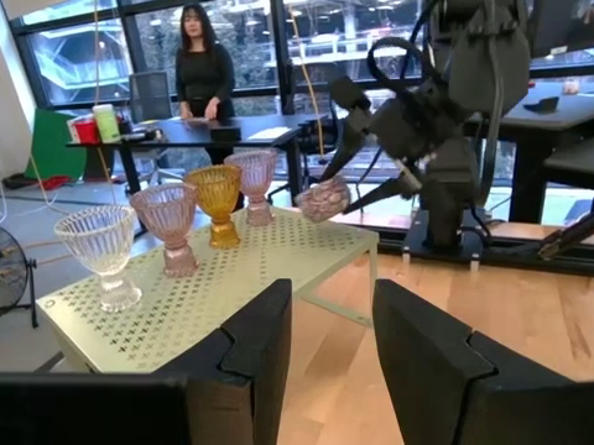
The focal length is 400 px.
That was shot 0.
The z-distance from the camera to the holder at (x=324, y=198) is 46.4 cm.
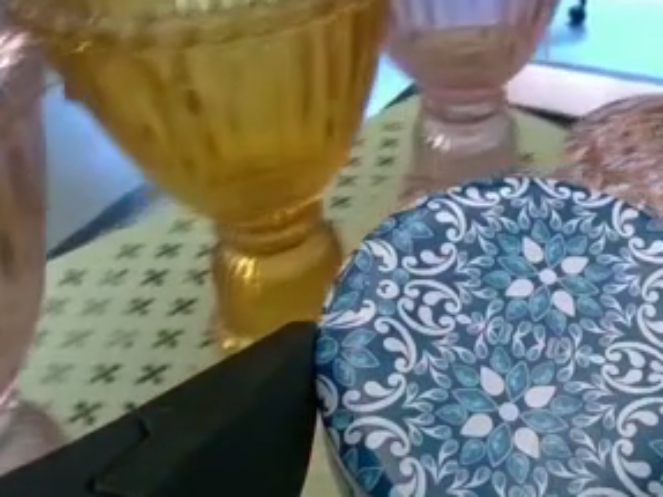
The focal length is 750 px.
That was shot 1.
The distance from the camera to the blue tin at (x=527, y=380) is 9.6 cm.
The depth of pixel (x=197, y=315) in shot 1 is 19.8 cm.
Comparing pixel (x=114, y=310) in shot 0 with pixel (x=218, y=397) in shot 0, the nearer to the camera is pixel (x=218, y=397) in shot 0.
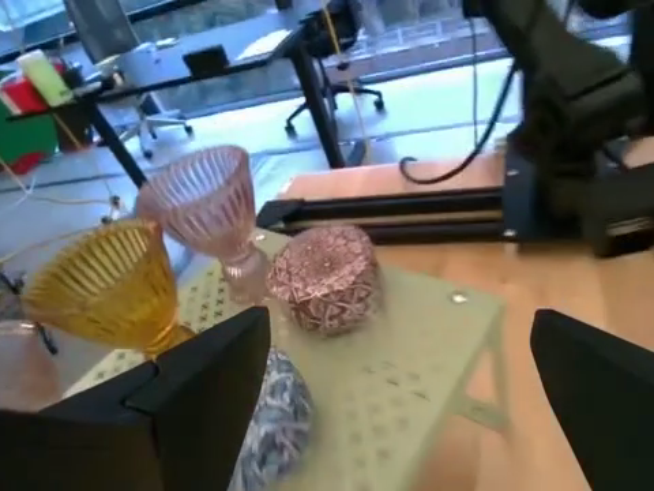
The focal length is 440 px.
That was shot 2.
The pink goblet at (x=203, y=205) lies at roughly 24.1 cm from the camera.
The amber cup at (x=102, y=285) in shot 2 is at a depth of 20.7 cm.
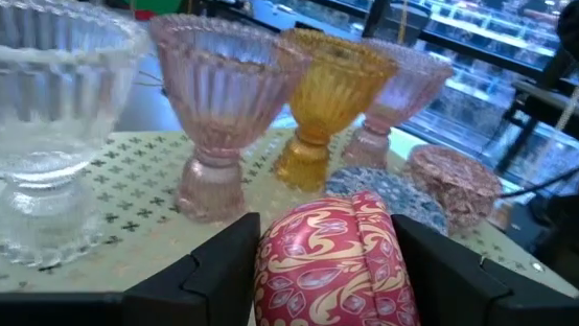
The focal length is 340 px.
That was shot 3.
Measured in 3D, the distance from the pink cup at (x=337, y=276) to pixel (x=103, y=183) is 15.3 cm.
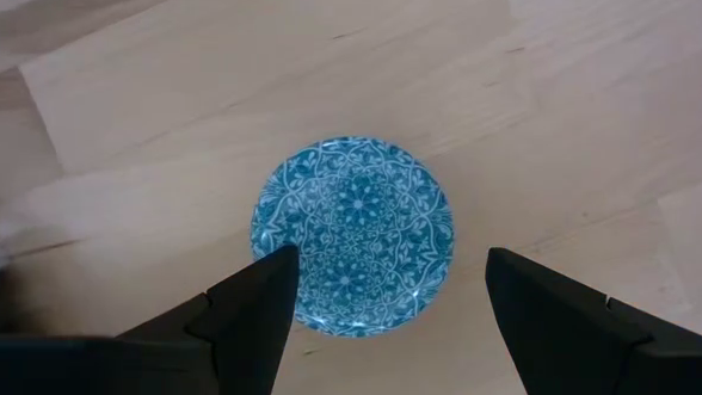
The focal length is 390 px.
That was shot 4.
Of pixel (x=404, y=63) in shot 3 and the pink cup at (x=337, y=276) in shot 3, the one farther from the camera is pixel (x=404, y=63) in shot 3.
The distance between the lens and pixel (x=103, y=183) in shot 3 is 18.2 cm.
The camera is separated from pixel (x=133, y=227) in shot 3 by 16.1 cm.
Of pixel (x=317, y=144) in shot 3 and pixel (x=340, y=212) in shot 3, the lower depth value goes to pixel (x=340, y=212) in shot 3.
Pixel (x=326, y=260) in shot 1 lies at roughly 17.6 cm from the camera.
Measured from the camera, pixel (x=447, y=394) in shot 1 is 9.6 cm away.
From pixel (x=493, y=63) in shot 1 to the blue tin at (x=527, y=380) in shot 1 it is 11.2 cm.
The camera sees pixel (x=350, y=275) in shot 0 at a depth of 66.5 cm.
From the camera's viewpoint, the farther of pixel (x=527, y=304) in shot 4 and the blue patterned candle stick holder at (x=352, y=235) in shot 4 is the blue patterned candle stick holder at (x=352, y=235) in shot 4.
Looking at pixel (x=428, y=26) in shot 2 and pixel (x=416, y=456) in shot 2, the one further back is pixel (x=428, y=26) in shot 2.
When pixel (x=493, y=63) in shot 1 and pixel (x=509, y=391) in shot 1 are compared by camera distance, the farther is pixel (x=493, y=63) in shot 1.
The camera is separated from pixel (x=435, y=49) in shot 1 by 18.0 cm.
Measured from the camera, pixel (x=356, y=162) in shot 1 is 24.2 cm away.
